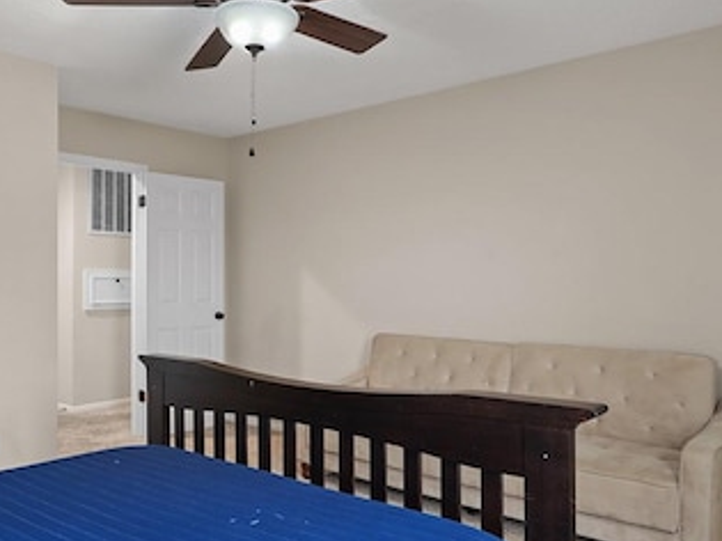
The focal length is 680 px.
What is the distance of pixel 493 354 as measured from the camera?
3998 millimetres

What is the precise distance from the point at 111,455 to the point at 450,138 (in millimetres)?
3033

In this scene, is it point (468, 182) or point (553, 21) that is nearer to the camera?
point (553, 21)

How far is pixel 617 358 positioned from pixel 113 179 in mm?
4503

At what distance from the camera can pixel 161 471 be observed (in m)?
1.88

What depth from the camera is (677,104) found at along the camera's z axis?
144 inches

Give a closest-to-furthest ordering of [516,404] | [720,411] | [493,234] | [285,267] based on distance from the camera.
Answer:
1. [516,404]
2. [720,411]
3. [493,234]
4. [285,267]

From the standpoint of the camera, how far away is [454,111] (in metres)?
4.38

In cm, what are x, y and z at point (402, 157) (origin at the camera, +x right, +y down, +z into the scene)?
(24, -74, 460)

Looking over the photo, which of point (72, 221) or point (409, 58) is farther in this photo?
point (72, 221)

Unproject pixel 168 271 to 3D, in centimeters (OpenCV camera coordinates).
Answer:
(-148, 1, 498)

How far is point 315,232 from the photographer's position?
16.6ft

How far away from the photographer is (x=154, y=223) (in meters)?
4.87

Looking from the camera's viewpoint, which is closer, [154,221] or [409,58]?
[409,58]

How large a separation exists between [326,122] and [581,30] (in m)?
1.97

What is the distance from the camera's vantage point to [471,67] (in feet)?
13.1

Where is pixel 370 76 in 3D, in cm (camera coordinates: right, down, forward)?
(2, -112, 405)

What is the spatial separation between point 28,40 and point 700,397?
3.59 meters

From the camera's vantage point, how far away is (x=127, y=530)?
55.8 inches

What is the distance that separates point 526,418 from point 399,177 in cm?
311

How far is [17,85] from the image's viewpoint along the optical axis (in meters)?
3.36

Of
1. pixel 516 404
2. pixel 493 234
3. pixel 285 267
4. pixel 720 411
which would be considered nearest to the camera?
pixel 516 404

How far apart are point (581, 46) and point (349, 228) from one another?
184 centimetres
